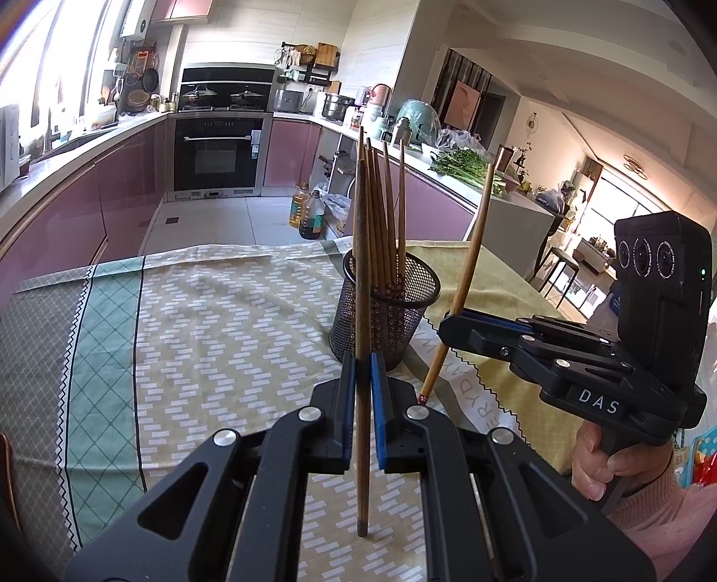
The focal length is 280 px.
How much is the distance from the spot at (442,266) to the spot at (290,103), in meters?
2.259m
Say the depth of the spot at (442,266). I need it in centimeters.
46.4cm
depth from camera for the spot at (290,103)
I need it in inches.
75.6in
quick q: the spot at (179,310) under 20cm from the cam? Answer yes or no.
no
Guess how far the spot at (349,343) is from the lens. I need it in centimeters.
25.0cm
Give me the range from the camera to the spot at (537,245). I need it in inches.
43.0in
